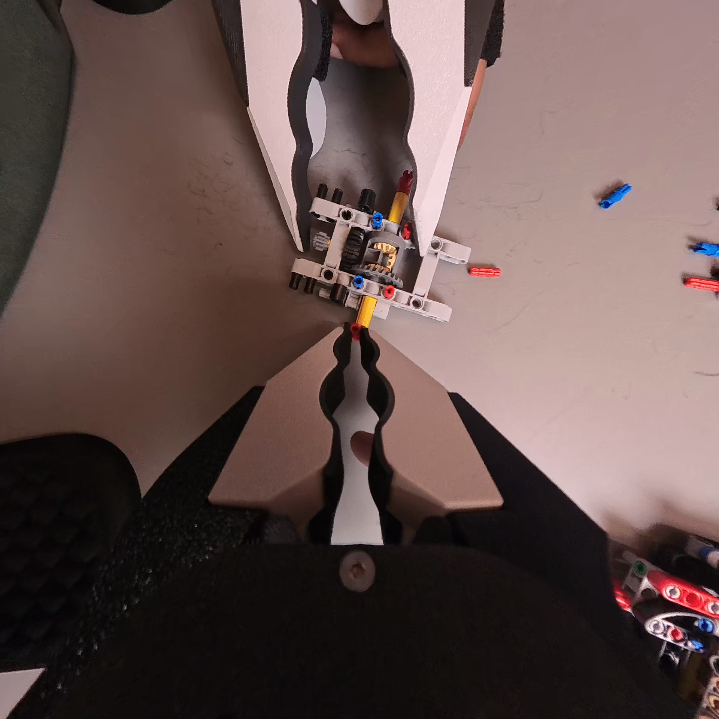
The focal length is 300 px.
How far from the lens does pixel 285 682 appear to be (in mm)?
39

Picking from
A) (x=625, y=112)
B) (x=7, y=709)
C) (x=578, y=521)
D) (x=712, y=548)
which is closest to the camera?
(x=578, y=521)

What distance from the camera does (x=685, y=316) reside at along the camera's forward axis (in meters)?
0.154

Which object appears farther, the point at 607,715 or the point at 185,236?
the point at 185,236

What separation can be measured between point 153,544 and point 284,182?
0.481 ft

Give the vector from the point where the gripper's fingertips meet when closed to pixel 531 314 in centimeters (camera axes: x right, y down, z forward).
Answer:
(9.3, -1.0, 1.1)

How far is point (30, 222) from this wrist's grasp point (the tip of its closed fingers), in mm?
236

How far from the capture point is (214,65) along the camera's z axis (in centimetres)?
19.4

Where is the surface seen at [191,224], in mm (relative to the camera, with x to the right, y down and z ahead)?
(-106, -85, 191)

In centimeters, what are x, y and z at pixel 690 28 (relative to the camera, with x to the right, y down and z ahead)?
(17.6, -17.6, 16.0)

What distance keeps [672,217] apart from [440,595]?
216 mm

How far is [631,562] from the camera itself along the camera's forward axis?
0.472 feet

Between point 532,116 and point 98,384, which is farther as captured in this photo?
point 98,384

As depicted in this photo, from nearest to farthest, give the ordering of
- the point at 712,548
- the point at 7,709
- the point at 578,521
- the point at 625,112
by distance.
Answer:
the point at 578,521, the point at 712,548, the point at 625,112, the point at 7,709

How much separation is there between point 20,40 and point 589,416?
0.404 m

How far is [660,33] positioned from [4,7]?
375 millimetres

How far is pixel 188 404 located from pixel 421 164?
0.590 ft

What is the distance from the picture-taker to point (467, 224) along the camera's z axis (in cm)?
17.0

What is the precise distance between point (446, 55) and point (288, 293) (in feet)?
0.410

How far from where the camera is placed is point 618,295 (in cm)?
15.8

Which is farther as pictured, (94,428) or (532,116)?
(94,428)

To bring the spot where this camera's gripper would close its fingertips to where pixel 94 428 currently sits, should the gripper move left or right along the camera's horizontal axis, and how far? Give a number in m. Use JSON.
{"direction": "left", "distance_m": 0.169}

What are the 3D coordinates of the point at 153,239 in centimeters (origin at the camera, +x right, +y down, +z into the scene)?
(-13.2, -7.7, 19.4)

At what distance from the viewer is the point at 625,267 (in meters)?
0.159

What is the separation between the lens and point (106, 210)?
0.652 feet

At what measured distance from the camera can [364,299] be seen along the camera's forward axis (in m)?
0.157

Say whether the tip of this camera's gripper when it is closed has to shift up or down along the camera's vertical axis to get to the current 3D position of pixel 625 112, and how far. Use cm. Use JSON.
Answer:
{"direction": "up", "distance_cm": 11.9}
